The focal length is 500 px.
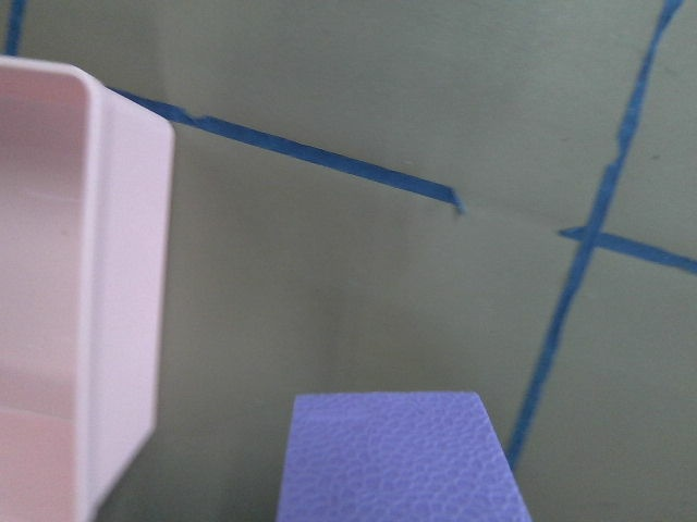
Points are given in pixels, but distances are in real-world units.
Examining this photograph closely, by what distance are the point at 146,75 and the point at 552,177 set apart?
0.894 ft

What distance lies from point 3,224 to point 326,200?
23.0 centimetres

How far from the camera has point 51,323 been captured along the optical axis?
1.184 ft

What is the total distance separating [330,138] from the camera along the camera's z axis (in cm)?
32.8

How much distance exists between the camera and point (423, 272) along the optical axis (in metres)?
0.335

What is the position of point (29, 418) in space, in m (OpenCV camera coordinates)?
(-0.238, 0.118, 0.373)

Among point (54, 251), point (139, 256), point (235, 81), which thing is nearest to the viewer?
point (139, 256)

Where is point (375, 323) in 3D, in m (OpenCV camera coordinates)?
(0.017, 0.044, 0.342)

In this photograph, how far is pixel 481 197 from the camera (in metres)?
0.325

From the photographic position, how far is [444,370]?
13.46 inches

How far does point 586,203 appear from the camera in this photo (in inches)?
12.57

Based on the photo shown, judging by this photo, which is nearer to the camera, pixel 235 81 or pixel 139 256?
pixel 139 256

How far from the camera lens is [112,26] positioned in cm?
33.1

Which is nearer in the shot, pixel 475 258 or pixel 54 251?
pixel 475 258

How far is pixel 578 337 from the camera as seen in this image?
33.1cm

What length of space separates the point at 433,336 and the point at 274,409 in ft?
0.404

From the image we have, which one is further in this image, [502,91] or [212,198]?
[212,198]

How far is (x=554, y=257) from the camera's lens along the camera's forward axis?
1.068 ft

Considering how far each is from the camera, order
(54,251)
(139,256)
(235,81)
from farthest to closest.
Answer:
1. (54,251)
2. (235,81)
3. (139,256)

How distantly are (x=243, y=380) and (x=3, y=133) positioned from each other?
0.237 meters

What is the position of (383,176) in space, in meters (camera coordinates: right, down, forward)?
(0.022, -0.054, 0.329)

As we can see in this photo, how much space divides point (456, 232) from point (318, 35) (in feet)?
0.506

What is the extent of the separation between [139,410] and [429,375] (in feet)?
0.647
